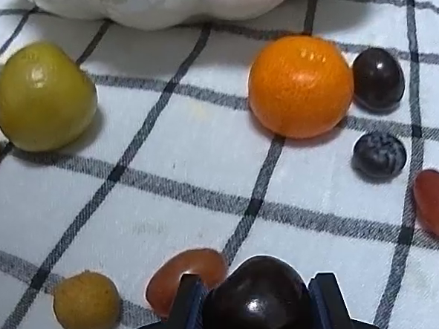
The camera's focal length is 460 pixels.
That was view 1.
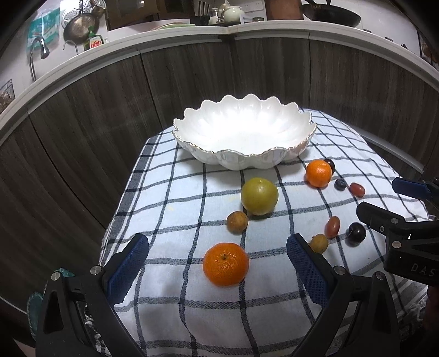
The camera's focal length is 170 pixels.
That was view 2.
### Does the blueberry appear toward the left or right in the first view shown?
right

